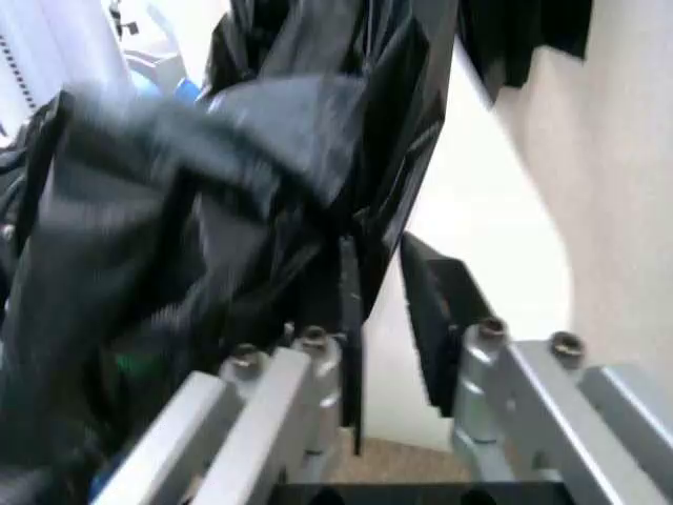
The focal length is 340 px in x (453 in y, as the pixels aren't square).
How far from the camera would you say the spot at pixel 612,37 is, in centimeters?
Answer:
30.9
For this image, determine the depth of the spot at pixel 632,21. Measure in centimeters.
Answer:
29.8
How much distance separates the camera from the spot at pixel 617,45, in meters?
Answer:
0.309
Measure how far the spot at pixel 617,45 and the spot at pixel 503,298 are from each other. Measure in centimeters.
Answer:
24.5
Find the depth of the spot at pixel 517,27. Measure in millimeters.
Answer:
333
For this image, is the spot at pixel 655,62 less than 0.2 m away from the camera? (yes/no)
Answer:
no
